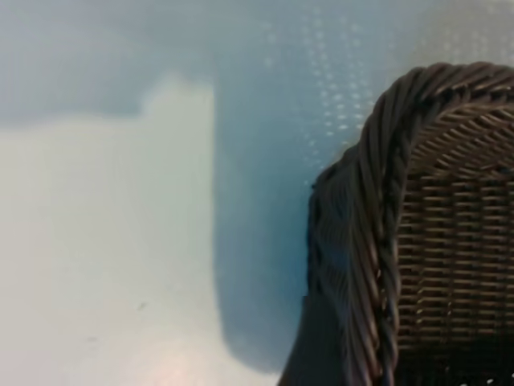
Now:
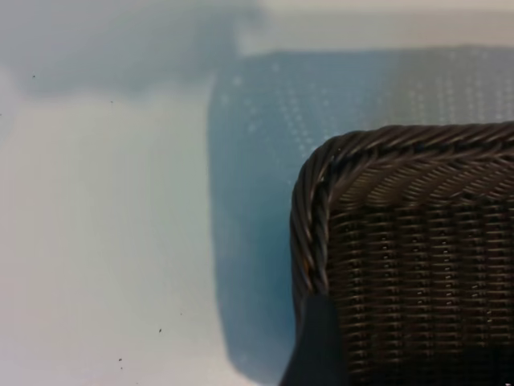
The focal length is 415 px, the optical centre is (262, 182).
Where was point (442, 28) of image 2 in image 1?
out of view
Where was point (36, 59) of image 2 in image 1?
out of view
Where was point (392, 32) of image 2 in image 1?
out of view
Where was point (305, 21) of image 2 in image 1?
out of view
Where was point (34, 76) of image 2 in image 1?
out of view
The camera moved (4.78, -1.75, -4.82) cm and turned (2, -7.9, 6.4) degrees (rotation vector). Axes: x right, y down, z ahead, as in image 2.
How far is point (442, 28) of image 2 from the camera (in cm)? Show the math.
In image 1: out of view, so can't triangulate
Depth by eye ≈ 22.9 cm
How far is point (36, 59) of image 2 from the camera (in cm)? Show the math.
In image 1: out of view, so can't triangulate
Depth by eye ≈ 17.3 cm
